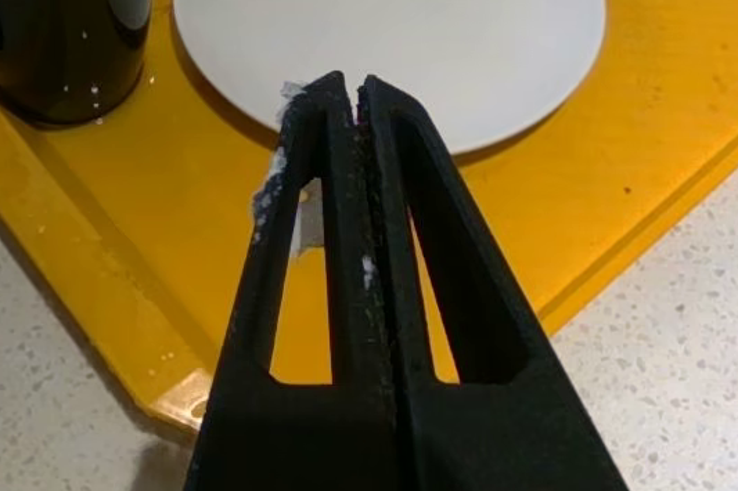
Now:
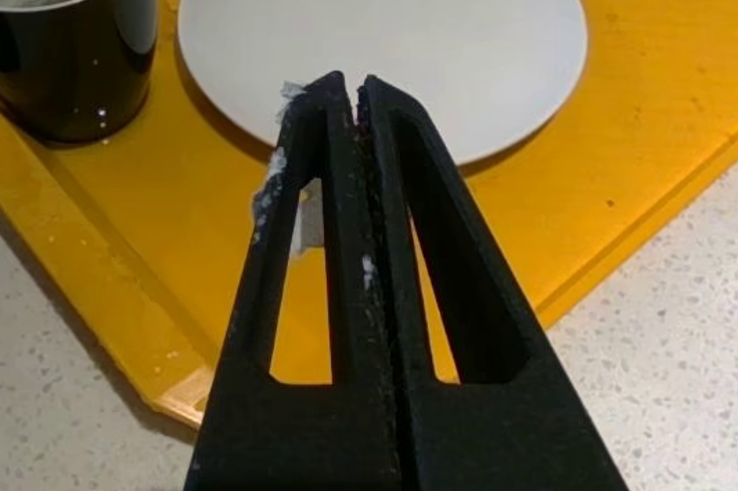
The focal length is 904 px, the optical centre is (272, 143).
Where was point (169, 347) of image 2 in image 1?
[164, 348]
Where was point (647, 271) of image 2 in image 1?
[665, 263]
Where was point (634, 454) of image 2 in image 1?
[650, 459]
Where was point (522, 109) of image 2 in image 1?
[536, 90]
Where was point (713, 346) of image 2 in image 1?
[734, 344]
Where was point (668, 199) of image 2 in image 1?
[688, 187]
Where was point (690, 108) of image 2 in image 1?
[712, 88]
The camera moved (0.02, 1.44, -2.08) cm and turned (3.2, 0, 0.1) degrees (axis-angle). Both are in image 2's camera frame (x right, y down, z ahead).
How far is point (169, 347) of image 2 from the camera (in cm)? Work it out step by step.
In image 1: (164, 348)
Lens distortion: small
Without the rotation = (164, 348) rotated by (-3.2, 0, -0.1) degrees = (163, 402)
Shift in y = 402 - 347 = 55 px
Pixels from centre = 402 - 143 = 259 px
Depth = (focal length * move down - pixels from centre * move ahead) / shift = (904 * 1.44 - 259 * (-2.08)) / 55 = (1301.76 - (-538.72)) / 55 = 1840.48 / 55 = 33.5 cm
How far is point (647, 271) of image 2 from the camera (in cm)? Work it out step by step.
In image 1: (665, 263)
Lens distortion: small
Without the rotation = (665, 263) rotated by (-3.2, 0, -0.1) degrees = (669, 314)
Shift in y = 314 - 271 = 43 px
Pixels from centre = 314 - 143 = 171 px
Depth = (focal length * move down - pixels from centre * move ahead) / shift = (904 * 1.44 - 171 * (-2.08)) / 43 = (1301.76 - (-355.68)) / 43 = 1657.44 / 43 = 38.5 cm
